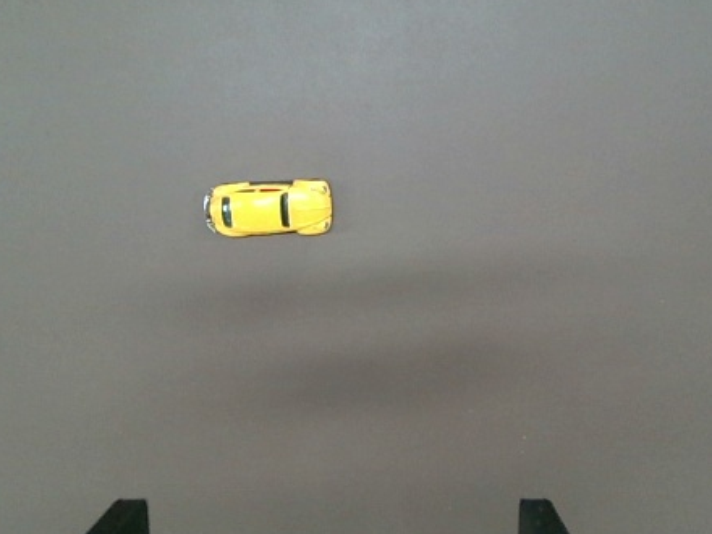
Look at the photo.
What is the Euclidean distance between point x=274, y=293 and point x=411, y=523 (meters)? A rough figure will do. Answer in JSON. Answer: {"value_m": 0.27}
What is the Euclidean distance between point x=212, y=222 and point x=156, y=366 (meters)? A rough figure will do. Answer in JSON. Answer: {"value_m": 0.15}
What is the Euclidean distance between point x=76, y=167 and point x=316, y=169 (meters)? A rough figure will do. Answer in JSON. Answer: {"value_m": 0.21}
distance camera point x=316, y=169
In meters, please. A rough figure will do. Answer in JSON. Answer: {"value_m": 0.55}
Quick one: depth of point x=411, y=523 (meters)? A rough figure will do. Answer in JSON. Answer: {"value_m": 0.63}
